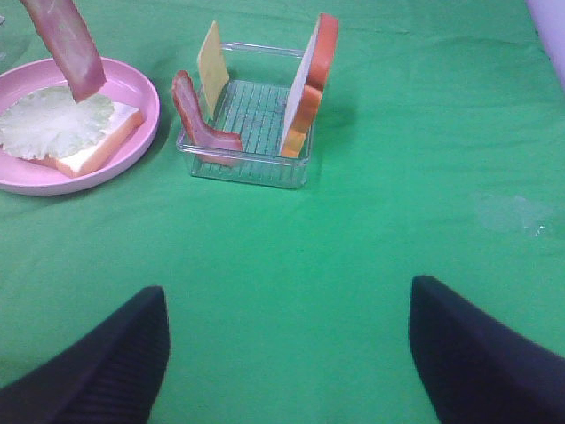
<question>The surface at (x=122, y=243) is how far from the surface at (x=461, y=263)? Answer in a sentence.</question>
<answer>The surface at (x=461, y=263) and the surface at (x=122, y=243) are 31.5 centimetres apart.</answer>
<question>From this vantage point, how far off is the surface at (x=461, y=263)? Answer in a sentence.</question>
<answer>Looking through the camera, the surface at (x=461, y=263) is about 41.9 centimetres away.</answer>
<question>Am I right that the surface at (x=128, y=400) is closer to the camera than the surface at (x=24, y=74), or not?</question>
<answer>yes</answer>
